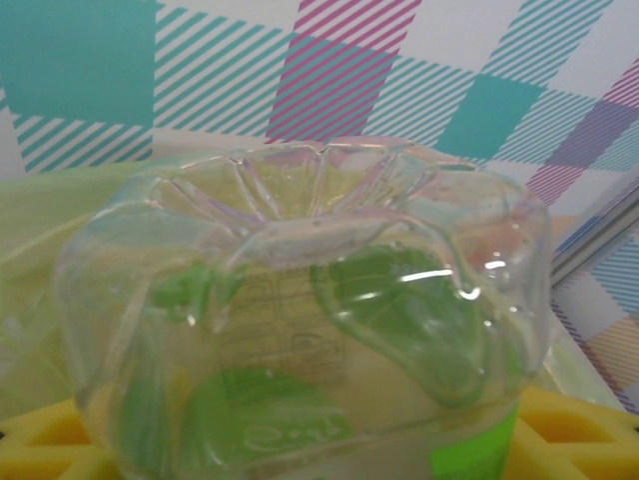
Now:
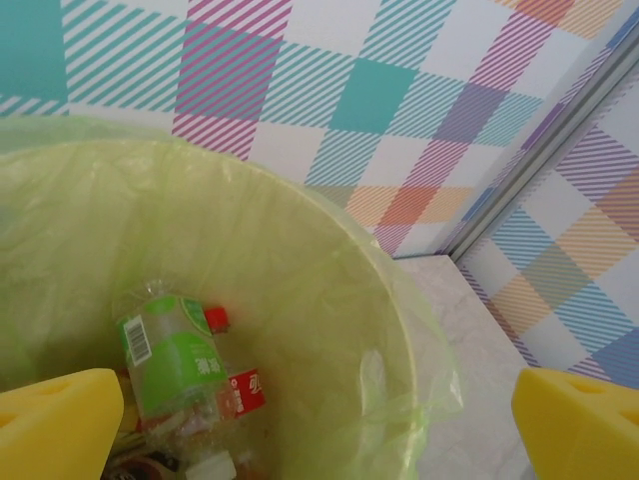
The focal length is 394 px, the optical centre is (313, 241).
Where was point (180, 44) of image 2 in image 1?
[282, 60]
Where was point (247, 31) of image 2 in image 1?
[358, 45]
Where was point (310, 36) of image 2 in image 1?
[429, 50]
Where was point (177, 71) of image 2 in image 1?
[274, 91]
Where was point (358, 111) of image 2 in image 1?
[468, 134]
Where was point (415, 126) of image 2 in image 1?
[528, 150]
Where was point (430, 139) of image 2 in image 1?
[542, 164]
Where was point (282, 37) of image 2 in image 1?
[397, 51]
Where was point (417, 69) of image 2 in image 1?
[545, 86]
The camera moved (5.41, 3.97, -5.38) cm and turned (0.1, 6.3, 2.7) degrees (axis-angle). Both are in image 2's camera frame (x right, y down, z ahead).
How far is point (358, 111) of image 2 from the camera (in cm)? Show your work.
Match in image 1: (468, 134)
Lens distortion: small
Corrected for the turn = (468, 134) rotated by (-0.1, -6.3, -2.7) degrees = (415, 133)
Shift in x = 415 - 358 = 57 px
Pixels from centre = 415 - 313 = 102 px
Depth = (focal length * move right - pixels from centre * move ahead) / shift = (394 * 5.41 - 102 * (-5.38)) / 57 = (2131.54 - (-548.76)) / 57 = 2680.3 / 57 = 47.0 cm
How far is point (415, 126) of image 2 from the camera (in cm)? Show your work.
Match in image 1: (528, 150)
Lens distortion: small
Corrected for the turn = (528, 150) rotated by (-0.1, -6.3, -2.7) degrees = (471, 147)
Shift in x = 471 - 415 = 56 px
Pixels from centre = 471 - 313 = 158 px
Depth = (focal length * move right - pixels from centre * move ahead) / shift = (394 * 5.41 - 158 * (-5.38)) / 56 = (2131.54 - (-850.04)) / 56 = 2981.58 / 56 = 53.2 cm
